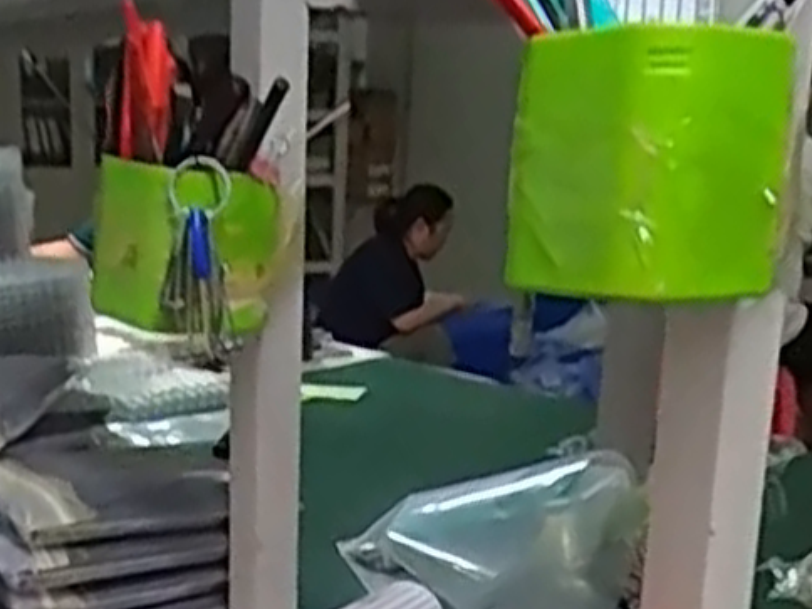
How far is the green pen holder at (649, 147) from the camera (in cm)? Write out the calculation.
Endpoints: (509, 163), (791, 163)
Physical span: about 9.1 cm
Span in pixels = 791 - 509 = 282 px
Focal length: about 1240 px
Distance from the camera = focal length * physical span / span in pixels = 1240 * 9.1 / 282 = 40.0 cm
